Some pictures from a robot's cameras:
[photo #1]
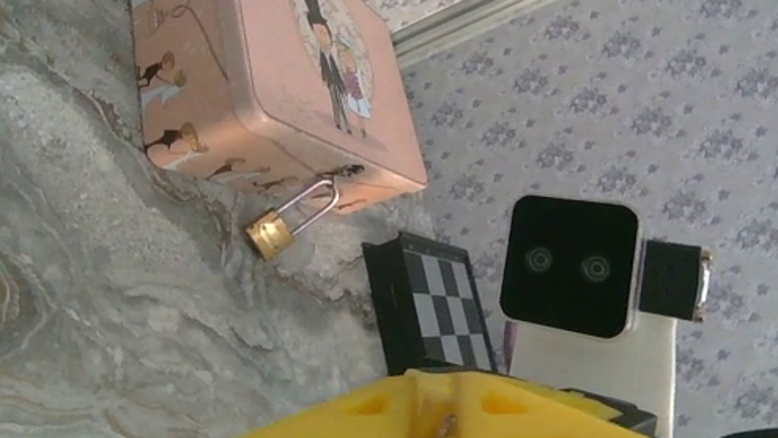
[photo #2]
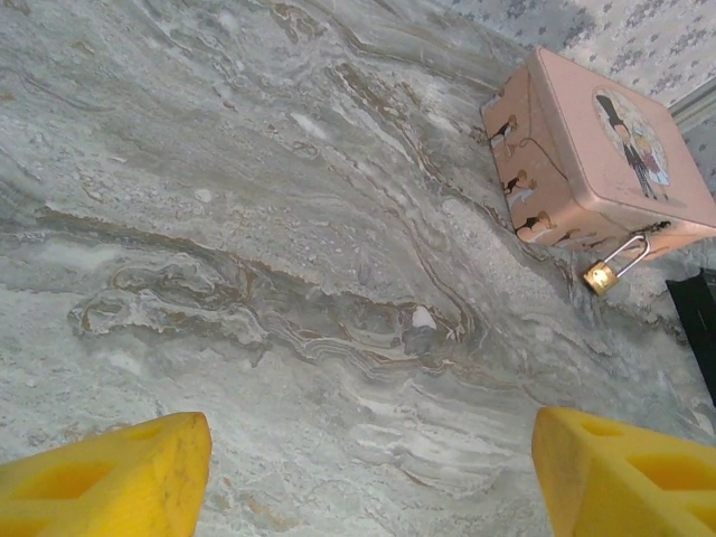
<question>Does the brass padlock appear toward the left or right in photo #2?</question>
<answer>right</answer>
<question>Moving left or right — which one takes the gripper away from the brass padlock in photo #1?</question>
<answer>right</answer>
